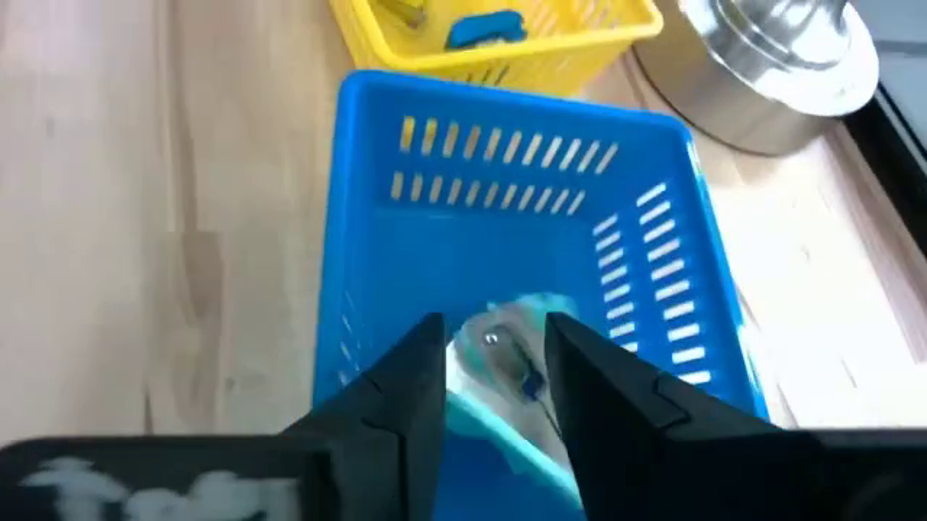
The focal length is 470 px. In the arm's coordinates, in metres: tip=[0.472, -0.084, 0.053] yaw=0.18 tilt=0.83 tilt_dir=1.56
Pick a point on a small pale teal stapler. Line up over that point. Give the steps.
Small pale teal stapler: pixel (496, 355)
Going straight down, the gripper lands at: (474, 368)
Offset right in the image ~ 0.007 m
Offset up in the image ~ 0.004 m
Image right, in the arm's axes = (cos(yaw), sin(yaw)) = (cos(0.18), sin(0.18)) = (0.984, 0.179)
Image up, in the arm's axes = (-sin(yaw), cos(yaw)) = (-0.179, 0.984)
Move = offset right * image right + offset up * image up = 0.007 * (0.984, 0.179) + 0.004 * (-0.179, 0.984) = (0.006, 0.005) m
New position = tip + move = (0.472, -0.084) + (0.006, 0.005) = (0.478, -0.079) m
Length of the move = sqrt(0.006**2 + 0.005**2) = 0.008 m
Lined up to begin with (within 0.02 m)? 0.008 < 0.02, so yes
